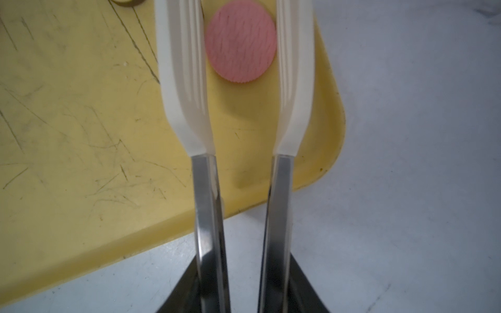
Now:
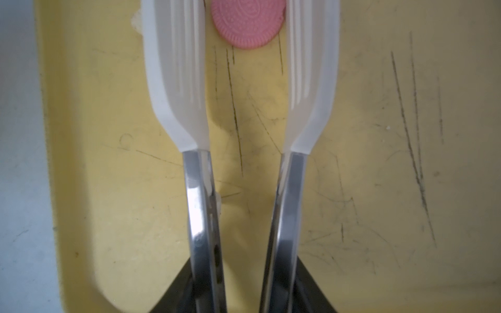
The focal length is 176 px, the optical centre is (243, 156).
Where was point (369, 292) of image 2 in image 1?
[166, 215]
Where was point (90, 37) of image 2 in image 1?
out of view
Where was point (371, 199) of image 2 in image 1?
[138, 134]
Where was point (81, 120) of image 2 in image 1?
out of view
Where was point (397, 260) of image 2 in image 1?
[180, 181]
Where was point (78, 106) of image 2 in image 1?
out of view
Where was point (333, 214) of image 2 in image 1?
[110, 159]
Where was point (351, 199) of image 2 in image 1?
[119, 140]
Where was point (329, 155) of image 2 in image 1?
[86, 108]
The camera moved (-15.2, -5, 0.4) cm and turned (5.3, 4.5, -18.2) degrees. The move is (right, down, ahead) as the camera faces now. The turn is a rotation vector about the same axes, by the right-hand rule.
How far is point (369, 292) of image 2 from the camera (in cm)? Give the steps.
Match in image 1: (166, 215)
Lens distortion: small, but non-square pixels can throw off triangulation
Estimated depth ≈ 10.9 cm
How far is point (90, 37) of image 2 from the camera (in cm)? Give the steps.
Match in image 1: out of view, so can't triangulate
Estimated depth ≈ 10.0 cm
